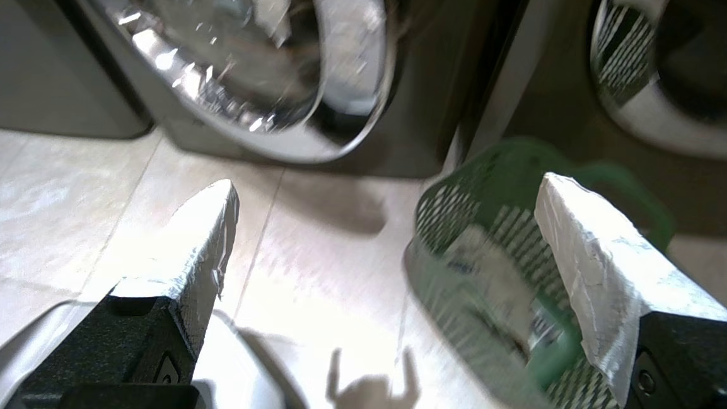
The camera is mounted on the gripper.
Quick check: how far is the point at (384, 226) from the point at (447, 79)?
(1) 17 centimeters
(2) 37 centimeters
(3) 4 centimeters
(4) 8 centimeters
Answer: 2
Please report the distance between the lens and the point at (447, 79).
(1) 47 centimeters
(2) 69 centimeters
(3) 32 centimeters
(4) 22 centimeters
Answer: 2
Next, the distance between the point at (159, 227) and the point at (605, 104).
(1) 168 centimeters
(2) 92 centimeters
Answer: 2
